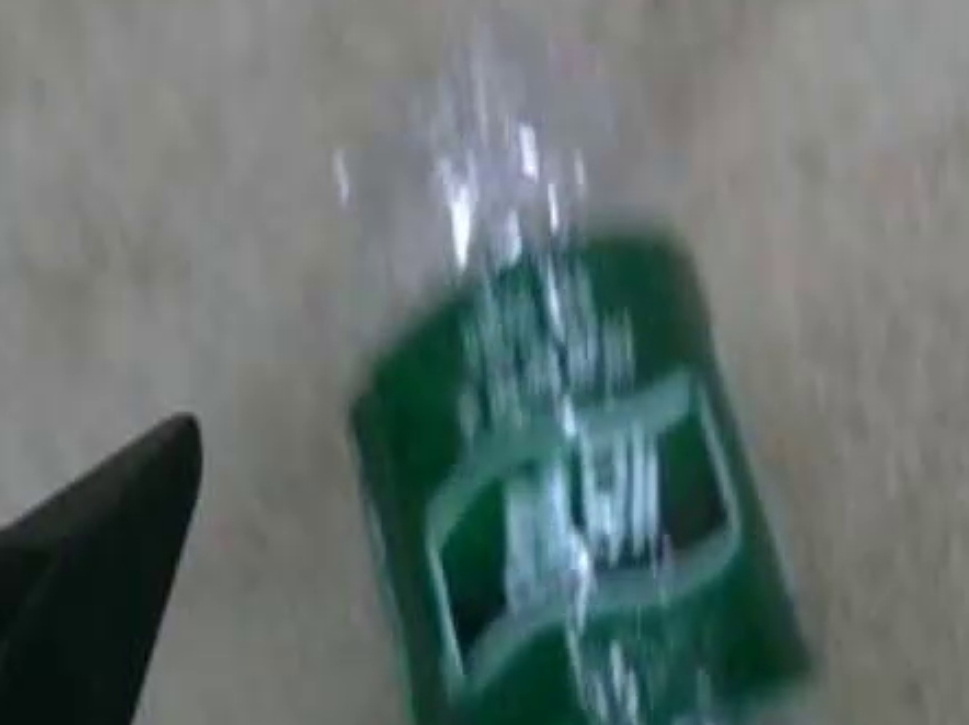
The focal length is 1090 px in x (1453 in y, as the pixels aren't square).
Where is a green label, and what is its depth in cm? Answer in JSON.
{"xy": [573, 550], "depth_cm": 13.5}
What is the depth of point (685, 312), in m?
0.161
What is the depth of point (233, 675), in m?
0.195
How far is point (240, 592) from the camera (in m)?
0.199
